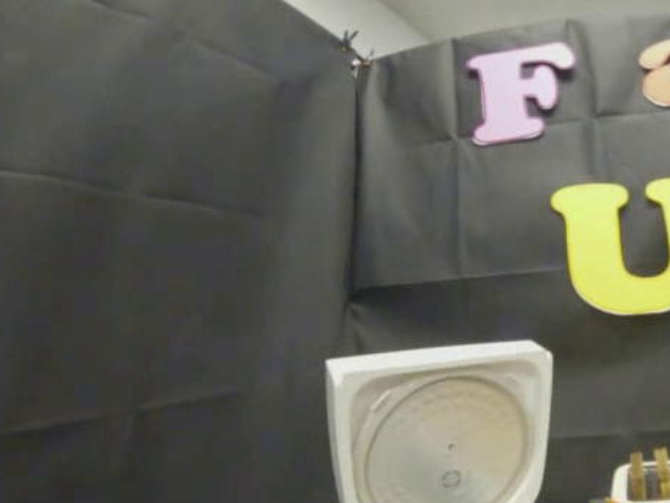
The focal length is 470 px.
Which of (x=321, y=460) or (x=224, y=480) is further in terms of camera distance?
(x=321, y=460)

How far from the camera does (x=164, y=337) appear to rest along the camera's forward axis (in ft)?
2.574

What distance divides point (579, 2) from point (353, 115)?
2.068 metres

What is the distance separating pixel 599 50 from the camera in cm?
99.0

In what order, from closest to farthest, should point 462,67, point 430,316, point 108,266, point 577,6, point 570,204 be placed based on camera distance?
1. point 108,266
2. point 570,204
3. point 430,316
4. point 462,67
5. point 577,6

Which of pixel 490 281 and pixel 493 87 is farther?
pixel 493 87

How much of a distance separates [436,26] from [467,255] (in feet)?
8.901

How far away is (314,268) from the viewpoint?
3.713 feet

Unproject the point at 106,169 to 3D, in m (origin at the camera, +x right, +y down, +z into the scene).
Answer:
(-0.412, -0.171, 0.744)

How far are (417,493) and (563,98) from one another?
105.9 centimetres

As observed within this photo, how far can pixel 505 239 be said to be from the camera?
0.991 metres

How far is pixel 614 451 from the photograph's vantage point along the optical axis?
0.727 meters

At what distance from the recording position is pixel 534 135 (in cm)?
102.9

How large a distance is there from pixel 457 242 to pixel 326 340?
16.17 inches

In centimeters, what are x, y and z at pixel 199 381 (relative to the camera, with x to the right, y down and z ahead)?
(-26.4, 26.0, 81.5)

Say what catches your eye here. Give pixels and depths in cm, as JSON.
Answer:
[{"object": "toaster", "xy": [660, 493], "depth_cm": 43.3}]

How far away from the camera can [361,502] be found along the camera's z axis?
40.7 cm

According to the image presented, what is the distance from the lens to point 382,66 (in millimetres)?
1418
